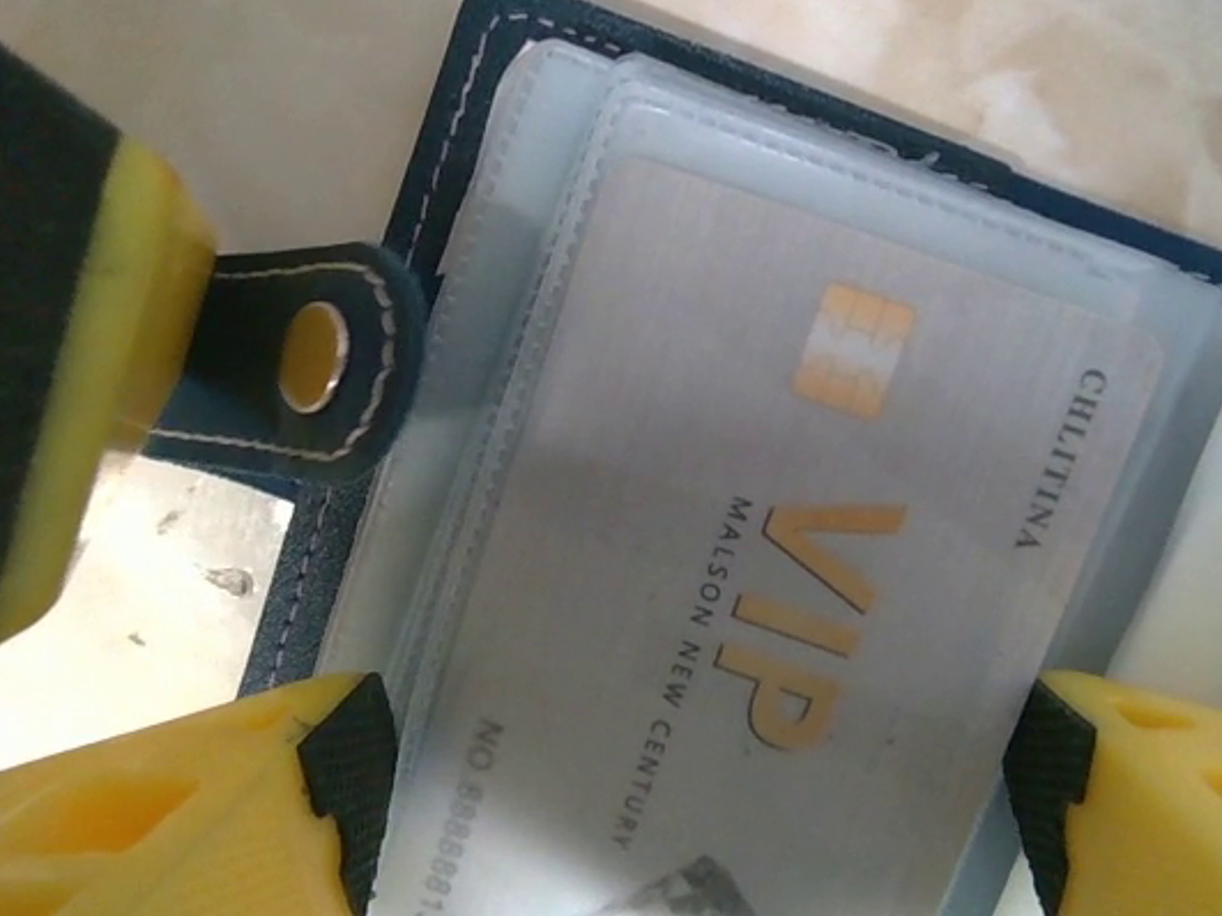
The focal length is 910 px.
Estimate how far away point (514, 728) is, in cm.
9.0
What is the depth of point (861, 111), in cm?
9.4
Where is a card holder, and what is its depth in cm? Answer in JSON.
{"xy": [659, 148], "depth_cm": 8.3}
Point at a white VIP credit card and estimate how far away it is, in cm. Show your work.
Location: (802, 486)
Opposite edges: (487, 526), (1017, 712)
Size in pixels = sqrt((1017 - 487)**2 + (712 - 526)**2) = 562 px
Actual size ~ 5.5 cm
Distance = focal length * actual size / size in pixels = 910 * 5.5 / 562 = 8.9 cm
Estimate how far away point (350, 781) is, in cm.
8.3
